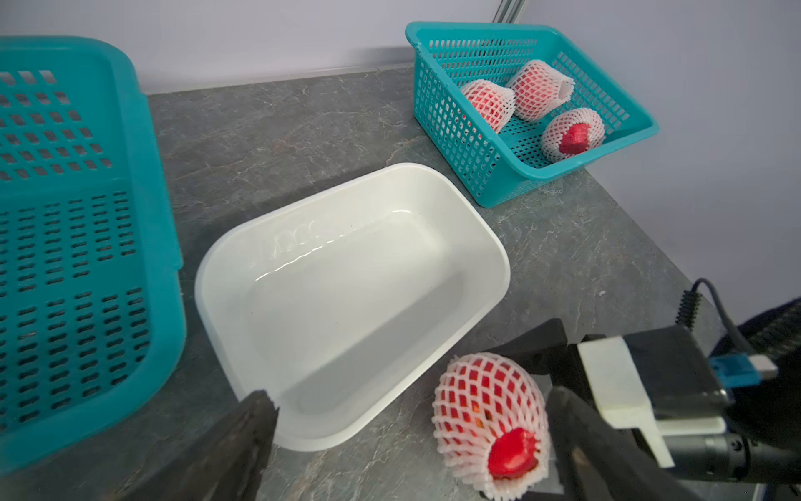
The lateral move that lines the hand up with the white tray at column 340, row 289 is 63 mm left.
From the viewpoint of this photo, the white tray at column 340, row 289 is 281 mm away.
